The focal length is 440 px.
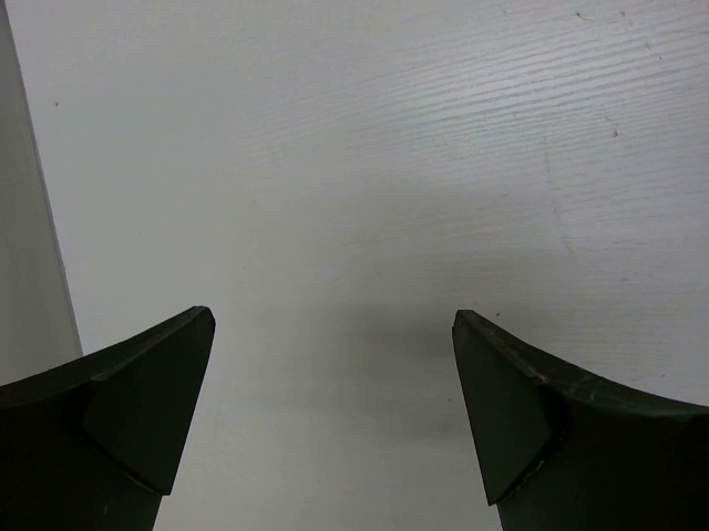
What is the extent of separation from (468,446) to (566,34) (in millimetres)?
232

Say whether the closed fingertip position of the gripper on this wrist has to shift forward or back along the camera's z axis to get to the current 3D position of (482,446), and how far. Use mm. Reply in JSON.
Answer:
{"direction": "back", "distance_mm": 31}

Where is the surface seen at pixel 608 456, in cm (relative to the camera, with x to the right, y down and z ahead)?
(3.7, 2.7, 6.1)

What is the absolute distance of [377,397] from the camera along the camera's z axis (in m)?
0.280

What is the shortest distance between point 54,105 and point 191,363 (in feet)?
1.003

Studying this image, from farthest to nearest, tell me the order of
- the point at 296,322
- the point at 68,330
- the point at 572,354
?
the point at 68,330, the point at 296,322, the point at 572,354

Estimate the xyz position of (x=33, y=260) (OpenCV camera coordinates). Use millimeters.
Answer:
(-276, -8, 381)

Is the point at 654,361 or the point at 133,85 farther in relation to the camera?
the point at 133,85

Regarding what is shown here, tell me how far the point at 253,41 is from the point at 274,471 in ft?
0.970

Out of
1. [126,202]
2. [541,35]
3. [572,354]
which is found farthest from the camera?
[126,202]

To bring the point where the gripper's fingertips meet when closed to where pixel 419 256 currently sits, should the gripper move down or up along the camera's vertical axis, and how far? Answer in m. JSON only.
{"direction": "up", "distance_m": 0.025}

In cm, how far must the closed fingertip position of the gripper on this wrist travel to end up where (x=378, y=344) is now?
13.0

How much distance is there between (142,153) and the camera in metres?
0.309

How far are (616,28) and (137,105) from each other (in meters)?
0.291

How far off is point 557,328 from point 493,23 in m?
0.163

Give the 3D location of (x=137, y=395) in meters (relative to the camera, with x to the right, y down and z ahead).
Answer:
(-0.048, 0.029, 0.099)

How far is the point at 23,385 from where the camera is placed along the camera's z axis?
8.2cm

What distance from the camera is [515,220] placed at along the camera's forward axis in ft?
0.765

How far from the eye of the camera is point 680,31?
0.195 metres

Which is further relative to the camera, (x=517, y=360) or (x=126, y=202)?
(x=126, y=202)

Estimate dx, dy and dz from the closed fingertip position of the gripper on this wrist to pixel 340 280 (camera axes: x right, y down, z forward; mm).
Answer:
(2, -10, 125)

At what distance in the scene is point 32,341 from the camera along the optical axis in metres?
0.388

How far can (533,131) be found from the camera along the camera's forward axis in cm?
22.2

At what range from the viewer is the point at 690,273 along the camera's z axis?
21.0cm

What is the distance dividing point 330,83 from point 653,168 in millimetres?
175

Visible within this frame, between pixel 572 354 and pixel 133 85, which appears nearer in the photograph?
pixel 572 354

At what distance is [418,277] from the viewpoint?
0.257 meters
